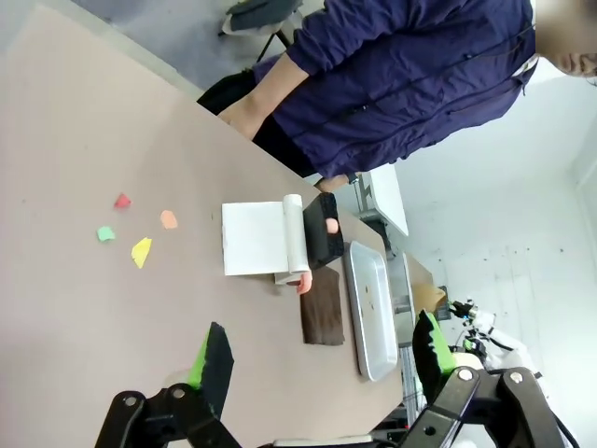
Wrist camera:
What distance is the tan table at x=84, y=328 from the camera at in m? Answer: 0.25 metres
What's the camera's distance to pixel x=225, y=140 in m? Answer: 0.50 metres
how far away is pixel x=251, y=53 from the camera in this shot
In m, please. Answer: 2.44 metres
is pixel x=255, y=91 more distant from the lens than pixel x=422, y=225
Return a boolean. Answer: false
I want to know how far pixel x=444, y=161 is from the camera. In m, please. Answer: 3.51 metres
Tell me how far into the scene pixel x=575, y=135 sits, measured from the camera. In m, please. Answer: 2.64 metres
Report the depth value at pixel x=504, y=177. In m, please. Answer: 3.60 metres
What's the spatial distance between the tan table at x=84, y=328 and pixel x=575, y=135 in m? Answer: 4.07 metres
